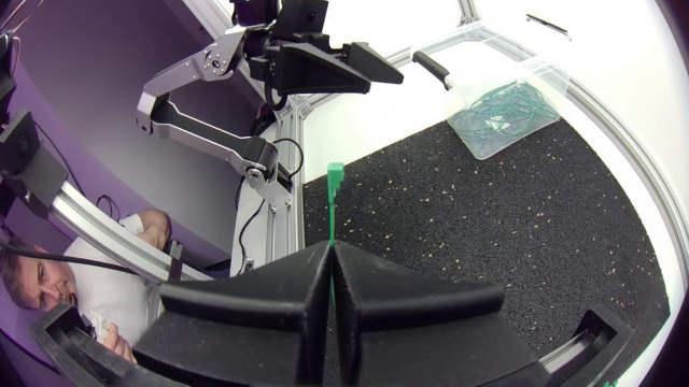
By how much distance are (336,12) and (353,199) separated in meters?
0.57

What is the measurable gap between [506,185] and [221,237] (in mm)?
1715

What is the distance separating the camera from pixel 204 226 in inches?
58.25

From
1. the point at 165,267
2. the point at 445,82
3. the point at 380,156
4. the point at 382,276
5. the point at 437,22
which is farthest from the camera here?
the point at 437,22

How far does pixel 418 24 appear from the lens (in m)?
0.65

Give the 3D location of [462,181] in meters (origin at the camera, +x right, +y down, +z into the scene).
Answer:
(0.217, 0.000, 0.376)

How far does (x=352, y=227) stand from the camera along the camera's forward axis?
433 mm

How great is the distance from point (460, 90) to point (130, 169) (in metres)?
1.54

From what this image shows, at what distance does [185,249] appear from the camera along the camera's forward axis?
58.37 inches

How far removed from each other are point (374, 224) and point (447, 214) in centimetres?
12.7

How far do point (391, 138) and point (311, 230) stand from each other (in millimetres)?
268

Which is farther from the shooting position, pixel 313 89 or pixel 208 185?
pixel 208 185

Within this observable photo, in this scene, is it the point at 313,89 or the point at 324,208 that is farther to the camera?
the point at 324,208

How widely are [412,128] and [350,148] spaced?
156 millimetres

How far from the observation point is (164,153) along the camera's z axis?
134.1cm

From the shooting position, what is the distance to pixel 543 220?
260 mm

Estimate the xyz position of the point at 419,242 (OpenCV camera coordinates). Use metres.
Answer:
(0.131, 0.094, 0.354)

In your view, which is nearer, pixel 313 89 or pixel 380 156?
pixel 313 89

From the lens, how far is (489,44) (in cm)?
36.2

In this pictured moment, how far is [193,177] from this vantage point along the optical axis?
5.031ft

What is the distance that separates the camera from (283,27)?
0.23 metres

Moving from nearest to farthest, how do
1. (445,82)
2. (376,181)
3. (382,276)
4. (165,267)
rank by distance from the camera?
(382,276) → (165,267) → (445,82) → (376,181)

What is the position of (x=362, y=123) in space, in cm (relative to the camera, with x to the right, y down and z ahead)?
(7.3, -15.2, 62.5)
